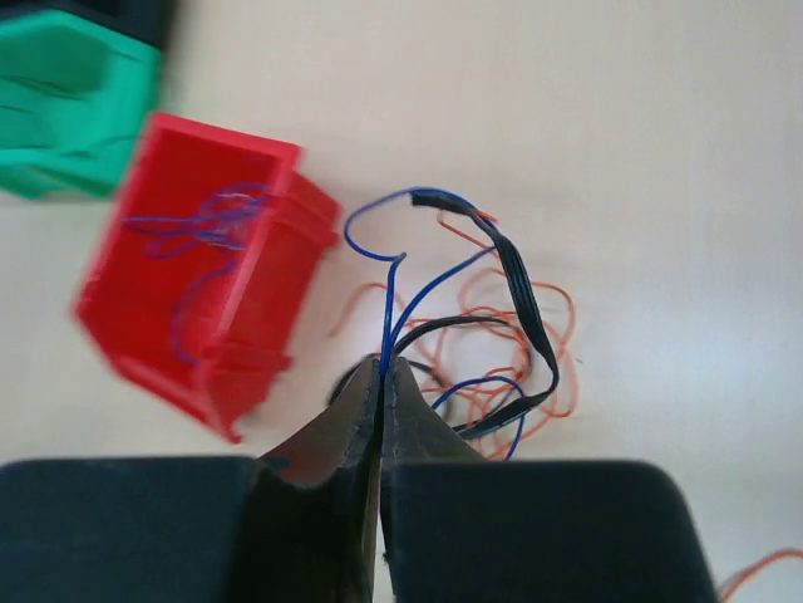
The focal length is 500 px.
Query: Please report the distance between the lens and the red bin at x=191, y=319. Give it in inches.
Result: About 14.3 inches.
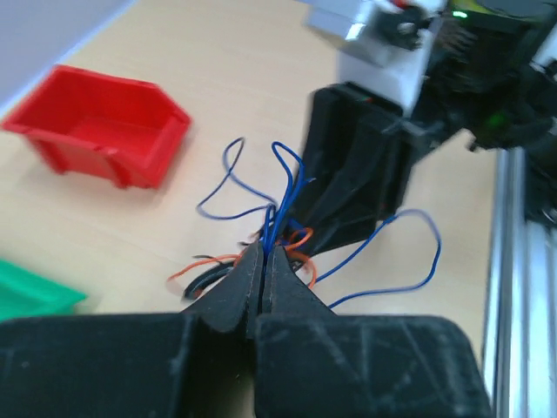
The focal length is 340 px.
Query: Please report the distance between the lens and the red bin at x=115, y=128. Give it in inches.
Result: About 19.2 inches.
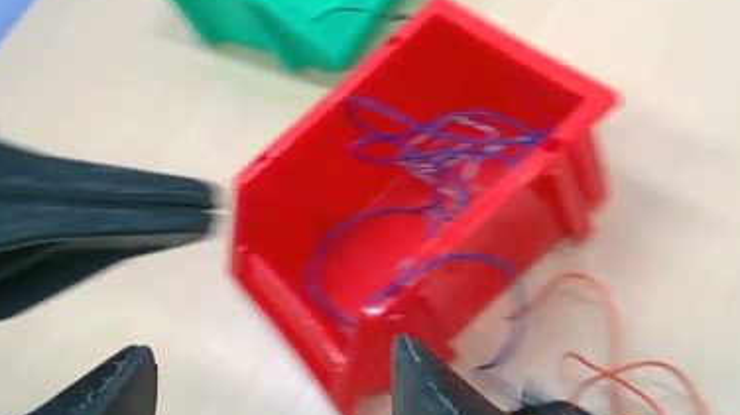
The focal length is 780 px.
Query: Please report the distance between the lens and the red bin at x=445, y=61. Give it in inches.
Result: About 15.6 inches.
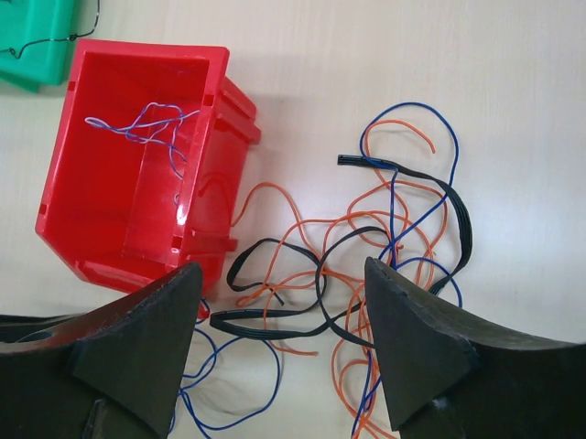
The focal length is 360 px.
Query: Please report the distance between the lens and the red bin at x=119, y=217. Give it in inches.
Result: About 12.1 inches.
